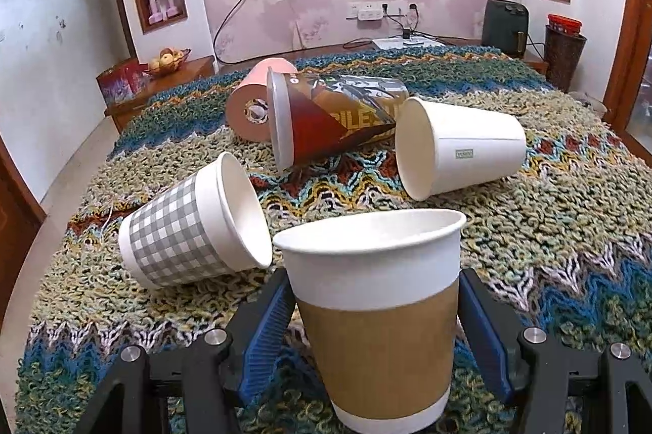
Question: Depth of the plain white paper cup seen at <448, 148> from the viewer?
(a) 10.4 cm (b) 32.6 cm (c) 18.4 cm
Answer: c

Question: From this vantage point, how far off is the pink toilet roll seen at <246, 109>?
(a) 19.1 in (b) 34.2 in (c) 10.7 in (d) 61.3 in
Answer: c

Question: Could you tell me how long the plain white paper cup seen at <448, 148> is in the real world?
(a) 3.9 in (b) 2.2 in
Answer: a

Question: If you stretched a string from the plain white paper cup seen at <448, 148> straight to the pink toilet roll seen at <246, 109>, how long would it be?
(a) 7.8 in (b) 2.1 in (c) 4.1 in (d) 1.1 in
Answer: a

